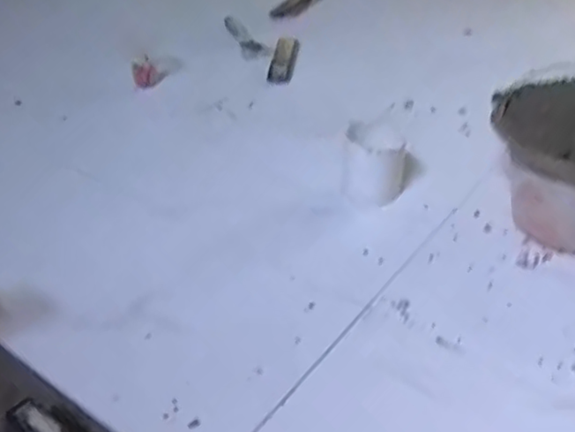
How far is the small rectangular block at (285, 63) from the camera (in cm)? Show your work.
Opposite edges: (289, 37), (277, 84)
Actual span: about 9.5 cm
Apparent span = sqrt((289 - 277)^2 + (84 - 37)^2) = 49 px
Focal length: about 660 px
Distance = focal length * actual span / apparent span = 660 * 9.5 / 49 = 128.0 cm
